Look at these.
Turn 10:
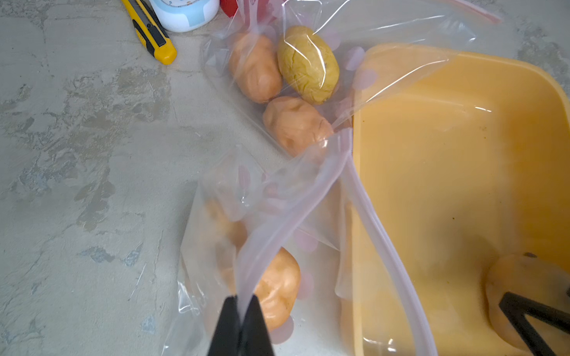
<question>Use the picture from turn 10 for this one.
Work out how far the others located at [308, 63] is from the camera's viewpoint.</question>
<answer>~11.2 inches</answer>
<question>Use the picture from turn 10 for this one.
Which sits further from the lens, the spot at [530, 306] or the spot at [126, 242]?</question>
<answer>the spot at [126, 242]</answer>
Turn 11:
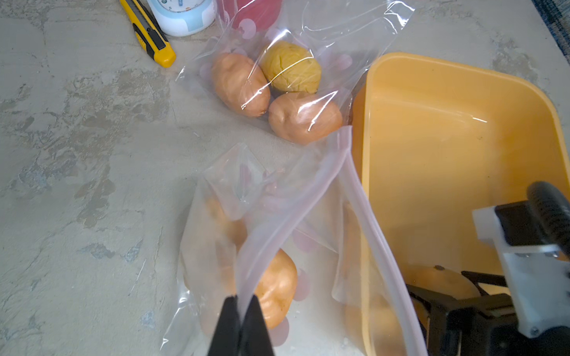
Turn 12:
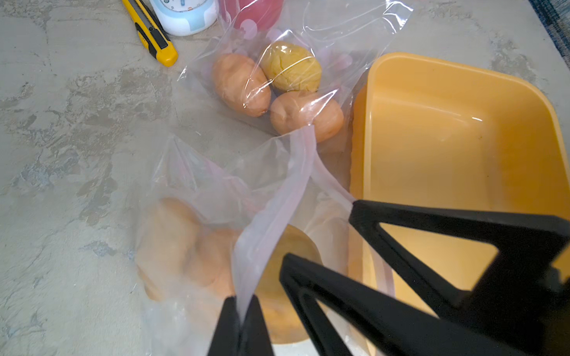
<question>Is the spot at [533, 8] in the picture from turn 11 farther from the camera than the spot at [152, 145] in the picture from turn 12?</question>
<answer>yes</answer>
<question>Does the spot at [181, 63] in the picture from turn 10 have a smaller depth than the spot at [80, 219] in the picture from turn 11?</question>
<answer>no</answer>
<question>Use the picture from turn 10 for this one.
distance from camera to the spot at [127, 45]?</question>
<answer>~13.2 inches</answer>
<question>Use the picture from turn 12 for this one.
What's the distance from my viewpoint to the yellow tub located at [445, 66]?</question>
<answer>~14.6 inches</answer>
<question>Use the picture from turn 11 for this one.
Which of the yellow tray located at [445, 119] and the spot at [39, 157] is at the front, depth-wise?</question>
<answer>the spot at [39, 157]</answer>
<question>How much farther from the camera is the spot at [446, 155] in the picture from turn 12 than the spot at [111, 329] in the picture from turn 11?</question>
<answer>6.4 inches</answer>
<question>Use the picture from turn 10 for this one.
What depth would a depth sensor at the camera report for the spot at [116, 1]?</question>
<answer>~13.7 inches</answer>
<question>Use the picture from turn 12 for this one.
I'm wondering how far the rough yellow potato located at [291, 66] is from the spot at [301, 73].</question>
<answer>~0.6 inches</answer>
